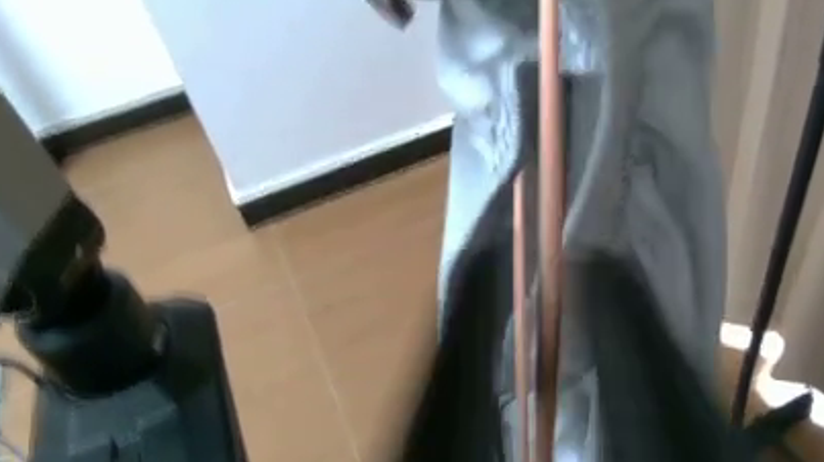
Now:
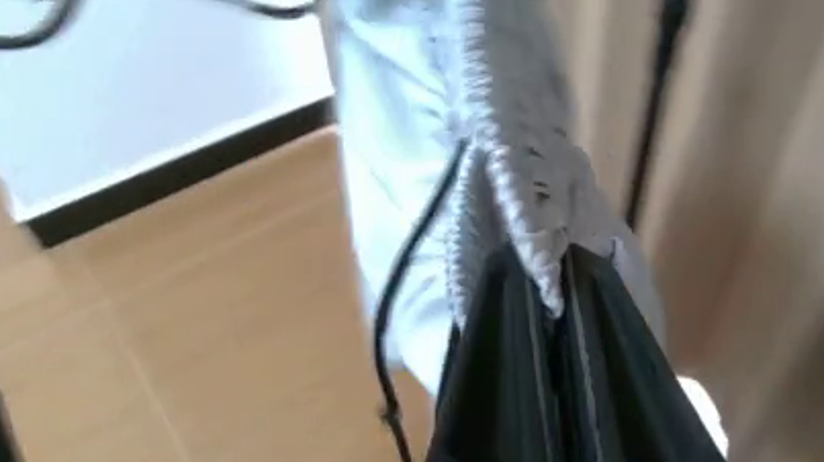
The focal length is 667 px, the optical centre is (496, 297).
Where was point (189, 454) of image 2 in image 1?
[348, 419]
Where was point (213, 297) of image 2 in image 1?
[383, 282]
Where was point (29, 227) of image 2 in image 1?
[241, 211]
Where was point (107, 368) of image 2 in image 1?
[289, 336]
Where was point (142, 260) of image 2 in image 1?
[327, 245]
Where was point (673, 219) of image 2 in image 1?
out of view
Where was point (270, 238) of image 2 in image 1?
[439, 233]
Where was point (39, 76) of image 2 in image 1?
[262, 79]
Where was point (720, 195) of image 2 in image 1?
out of view
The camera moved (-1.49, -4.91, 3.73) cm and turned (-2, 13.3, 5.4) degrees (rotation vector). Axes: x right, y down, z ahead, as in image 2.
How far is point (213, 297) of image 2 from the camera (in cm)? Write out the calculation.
In image 1: (383, 282)
Lens distortion: small
With the camera's turn undone = (383, 282) rotated by (2, -13.3, -5.4) degrees = (212, 276)
Disparity in y = 276 - 297 = -21 px
Pixels from centre = 276 - 297 = -21 px
Depth = (focal length * move down - pixels from centre * move ahead) / disparity = (667 * (-4.91) - (-21) * 3.73) / (-21) = (-3274.97 - (-78.33)) / (-21) = -3196.64 / (-21) = 152.2 cm
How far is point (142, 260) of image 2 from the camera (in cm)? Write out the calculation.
In image 1: (327, 245)
Lens distortion: small
With the camera's turn undone = (327, 245) rotated by (2, -13.3, -5.4) degrees = (142, 241)
Disparity in y = 241 - 260 = -19 px
Pixels from centre = 241 - 297 = -56 px
Depth = (focal length * move down - pixels from centre * move ahead) / disparity = (667 * (-4.91) - (-56) * 3.73) / (-19) = (-3274.97 - (-208.88)) / (-19) = -3066.09 / (-19) = 161.4 cm
